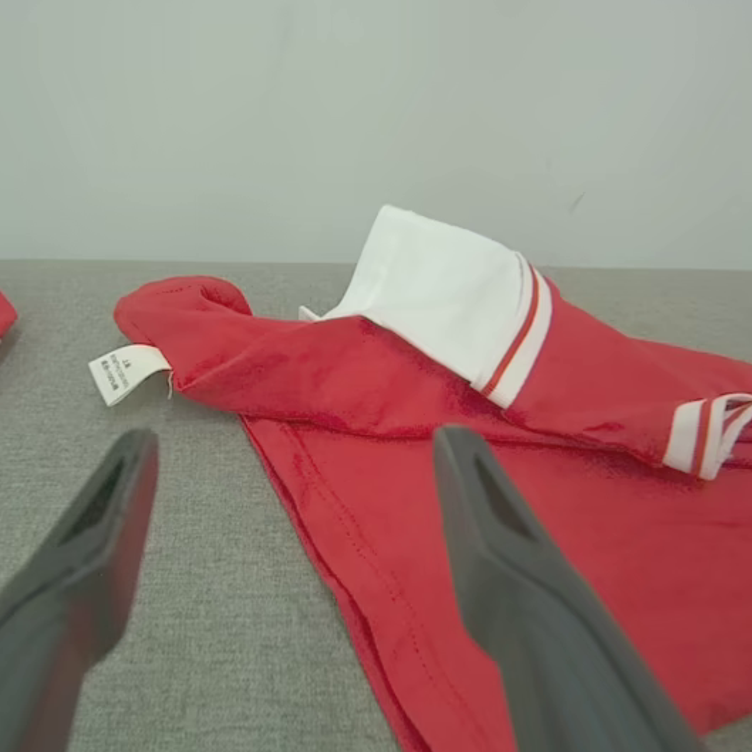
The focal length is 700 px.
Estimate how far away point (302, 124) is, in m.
0.556
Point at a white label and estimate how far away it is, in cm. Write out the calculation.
Position in the image: (125, 366)
Edge pixels: (97, 386), (160, 352)
Apparent span = √((160 − 97)² + (386 − 352)²) = 72 px
True span ≈ 2.9 cm
Depth = focal length × true span ÷ apparent span = 700 × 2.9 ÷ 72 = 28.2 cm
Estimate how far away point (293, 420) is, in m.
0.279
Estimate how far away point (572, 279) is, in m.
0.443
